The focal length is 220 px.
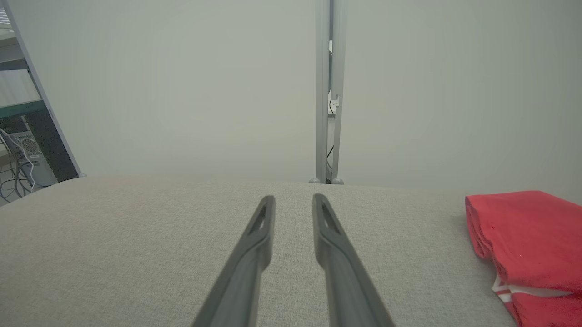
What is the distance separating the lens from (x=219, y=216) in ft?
1.13

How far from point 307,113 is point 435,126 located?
1.163 ft

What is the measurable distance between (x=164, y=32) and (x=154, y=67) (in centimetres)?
10.9

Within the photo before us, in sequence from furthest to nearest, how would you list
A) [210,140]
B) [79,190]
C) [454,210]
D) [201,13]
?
1. [210,140]
2. [201,13]
3. [79,190]
4. [454,210]

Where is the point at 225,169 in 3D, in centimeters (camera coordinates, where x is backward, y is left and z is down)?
(-78.0, 22.4, 2.5)

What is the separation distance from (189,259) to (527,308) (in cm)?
33.7

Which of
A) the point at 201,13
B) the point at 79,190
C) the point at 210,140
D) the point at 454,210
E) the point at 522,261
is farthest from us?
the point at 210,140

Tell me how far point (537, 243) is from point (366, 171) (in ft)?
1.63

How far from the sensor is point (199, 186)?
45.5cm

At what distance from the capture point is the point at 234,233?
0.30 m

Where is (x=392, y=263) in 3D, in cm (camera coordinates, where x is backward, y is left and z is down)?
(-24.7, -11.4, 11.4)

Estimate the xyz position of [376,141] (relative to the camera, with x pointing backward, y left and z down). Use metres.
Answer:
(-0.663, -0.256, -0.062)

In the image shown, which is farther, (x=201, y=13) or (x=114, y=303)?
(x=201, y=13)

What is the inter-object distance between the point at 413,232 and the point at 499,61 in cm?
51.6

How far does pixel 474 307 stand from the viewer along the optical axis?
0.20 m

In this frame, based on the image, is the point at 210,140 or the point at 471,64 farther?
the point at 210,140

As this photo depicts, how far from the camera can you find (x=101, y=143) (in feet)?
2.65

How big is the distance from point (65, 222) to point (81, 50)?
61.1cm

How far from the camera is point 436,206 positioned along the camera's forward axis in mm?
355

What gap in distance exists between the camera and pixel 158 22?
617 millimetres

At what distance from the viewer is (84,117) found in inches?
30.40

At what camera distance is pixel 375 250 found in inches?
10.47

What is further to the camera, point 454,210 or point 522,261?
point 454,210
